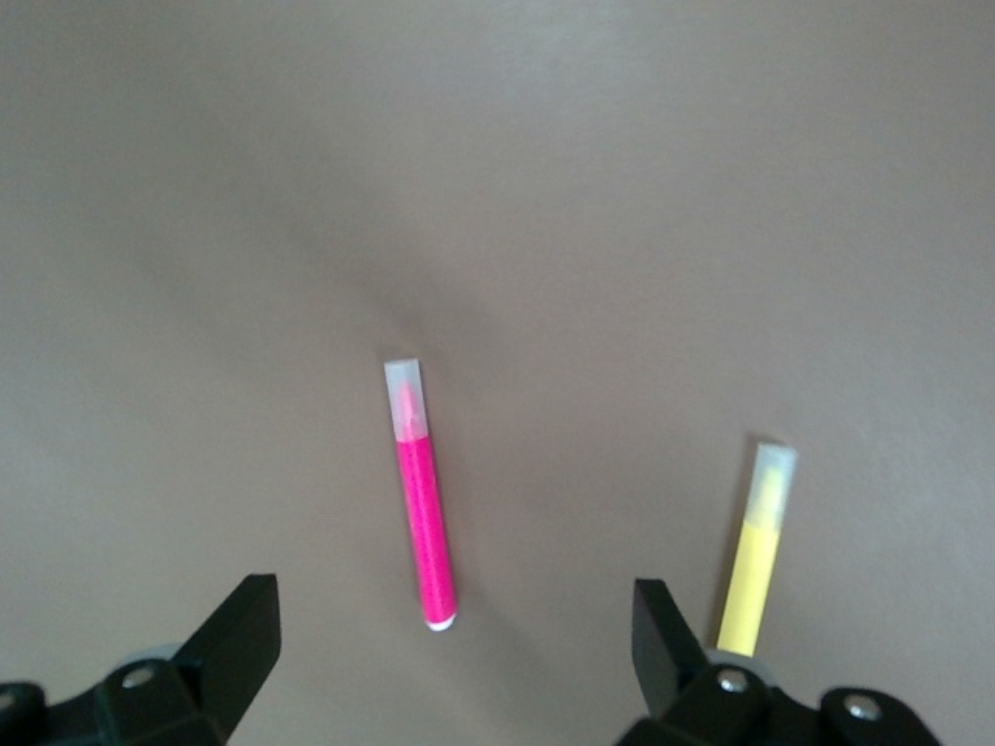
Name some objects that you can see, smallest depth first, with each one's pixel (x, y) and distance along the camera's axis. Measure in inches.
yellow marker: [756, 552], 10.5 in
pink marker: [415, 456], 10.8 in

